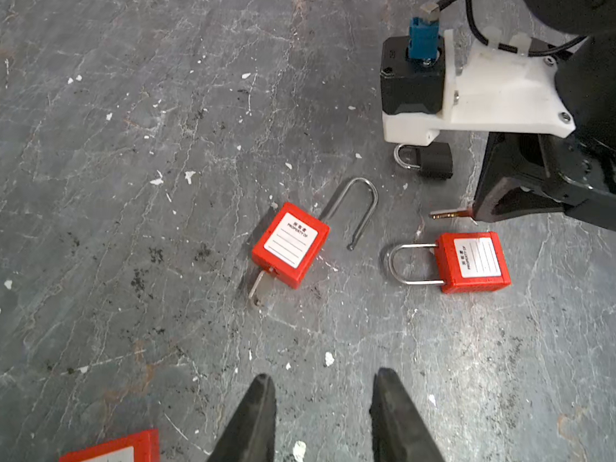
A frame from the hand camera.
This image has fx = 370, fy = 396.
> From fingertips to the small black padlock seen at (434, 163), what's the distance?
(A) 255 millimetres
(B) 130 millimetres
A
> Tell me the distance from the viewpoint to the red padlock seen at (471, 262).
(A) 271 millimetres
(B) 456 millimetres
A
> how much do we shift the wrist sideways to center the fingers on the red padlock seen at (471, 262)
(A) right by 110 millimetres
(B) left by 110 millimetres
A
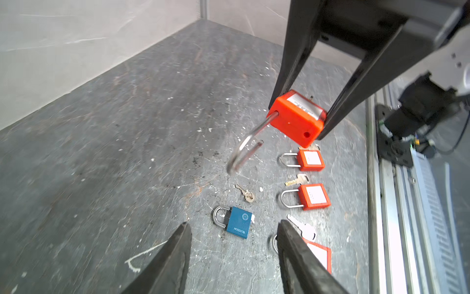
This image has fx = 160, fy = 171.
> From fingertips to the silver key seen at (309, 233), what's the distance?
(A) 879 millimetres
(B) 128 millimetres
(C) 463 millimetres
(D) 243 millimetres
D
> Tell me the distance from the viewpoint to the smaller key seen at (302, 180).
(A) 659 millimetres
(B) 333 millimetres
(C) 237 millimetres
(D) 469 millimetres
B
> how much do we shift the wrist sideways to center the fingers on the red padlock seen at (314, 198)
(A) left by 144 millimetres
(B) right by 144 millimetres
B
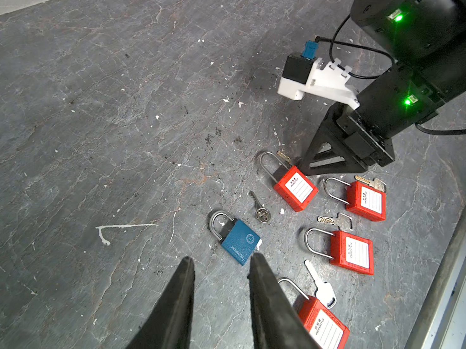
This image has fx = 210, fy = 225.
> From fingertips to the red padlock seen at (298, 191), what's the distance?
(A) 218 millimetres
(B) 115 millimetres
A
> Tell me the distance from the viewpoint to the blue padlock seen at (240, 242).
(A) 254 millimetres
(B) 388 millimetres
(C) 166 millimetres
A
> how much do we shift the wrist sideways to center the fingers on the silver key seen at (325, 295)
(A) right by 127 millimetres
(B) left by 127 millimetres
A
